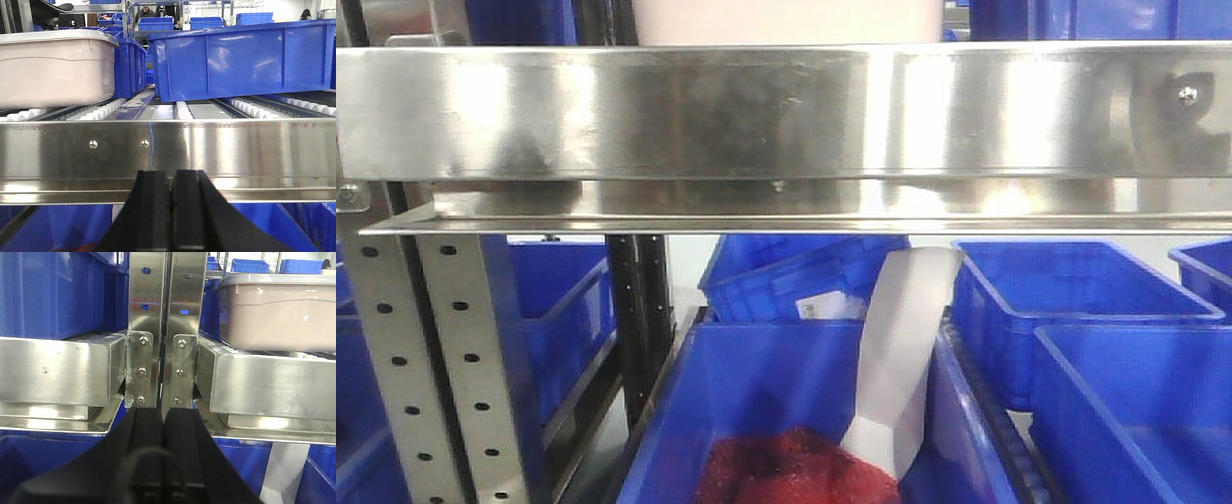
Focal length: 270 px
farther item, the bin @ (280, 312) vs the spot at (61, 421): bin @ (280, 312)
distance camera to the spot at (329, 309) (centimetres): 52.7
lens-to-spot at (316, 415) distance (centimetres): 30.7
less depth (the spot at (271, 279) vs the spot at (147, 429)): spot at (147, 429)
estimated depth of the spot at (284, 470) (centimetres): 91.4
